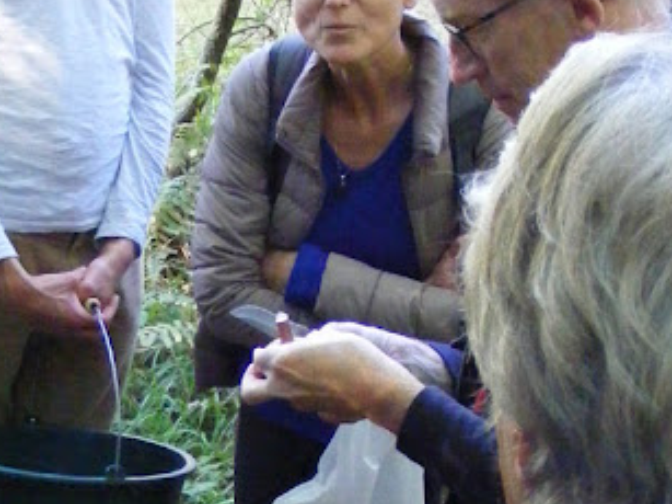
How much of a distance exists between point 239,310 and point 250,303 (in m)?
0.35

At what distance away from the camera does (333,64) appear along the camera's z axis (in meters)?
3.34

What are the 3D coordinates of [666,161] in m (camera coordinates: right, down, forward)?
(0.24, -0.07, 1.20)

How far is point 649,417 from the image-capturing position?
119 centimetres

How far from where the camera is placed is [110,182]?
377 centimetres

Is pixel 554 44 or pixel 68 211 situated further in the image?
pixel 68 211

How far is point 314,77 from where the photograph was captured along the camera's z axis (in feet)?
11.0

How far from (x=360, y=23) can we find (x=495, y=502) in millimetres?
1511

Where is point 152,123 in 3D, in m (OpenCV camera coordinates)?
(-0.44, -0.30, 3.84)

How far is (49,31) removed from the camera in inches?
142

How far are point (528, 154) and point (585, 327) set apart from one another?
0.49ft

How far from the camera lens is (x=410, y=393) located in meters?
2.16

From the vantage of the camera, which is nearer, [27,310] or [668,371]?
[668,371]

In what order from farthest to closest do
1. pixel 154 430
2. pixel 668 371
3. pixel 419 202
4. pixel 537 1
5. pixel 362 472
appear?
1. pixel 154 430
2. pixel 419 202
3. pixel 362 472
4. pixel 537 1
5. pixel 668 371

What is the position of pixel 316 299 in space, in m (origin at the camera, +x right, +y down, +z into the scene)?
(-0.04, 0.09, 3.28)

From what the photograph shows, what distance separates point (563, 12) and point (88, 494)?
1334 millimetres

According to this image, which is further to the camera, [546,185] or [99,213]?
[99,213]

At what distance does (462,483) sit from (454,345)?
0.64 meters

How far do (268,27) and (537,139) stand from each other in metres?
5.37

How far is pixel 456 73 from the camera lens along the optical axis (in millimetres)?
2330

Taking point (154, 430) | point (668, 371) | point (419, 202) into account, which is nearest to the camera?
point (668, 371)

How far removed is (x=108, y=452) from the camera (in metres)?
3.48

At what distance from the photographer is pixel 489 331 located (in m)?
1.32
